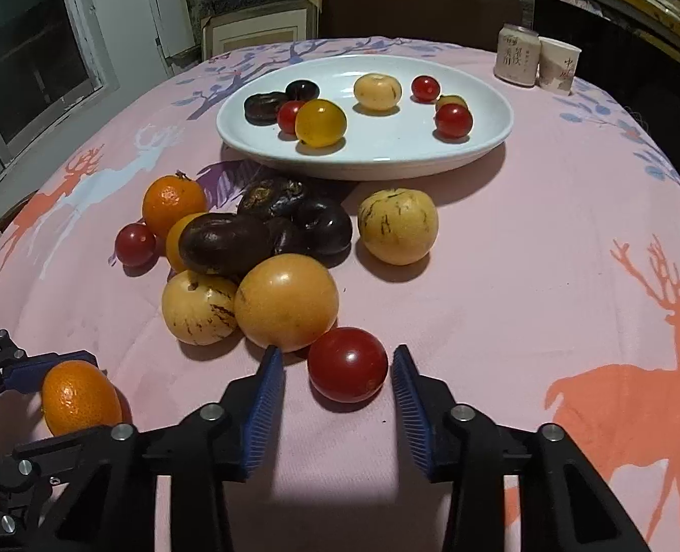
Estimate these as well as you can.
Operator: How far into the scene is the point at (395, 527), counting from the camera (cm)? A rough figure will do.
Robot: About 9cm.
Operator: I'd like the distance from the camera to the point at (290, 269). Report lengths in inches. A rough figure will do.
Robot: 5in, roughly.
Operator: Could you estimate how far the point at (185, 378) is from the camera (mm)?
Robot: It's roughly 133mm from the lens.
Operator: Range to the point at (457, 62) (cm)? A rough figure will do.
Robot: 38cm from the camera.
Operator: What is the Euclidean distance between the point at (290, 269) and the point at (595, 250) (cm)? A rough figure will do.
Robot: I get 19cm.
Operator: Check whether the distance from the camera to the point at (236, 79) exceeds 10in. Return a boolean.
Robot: True
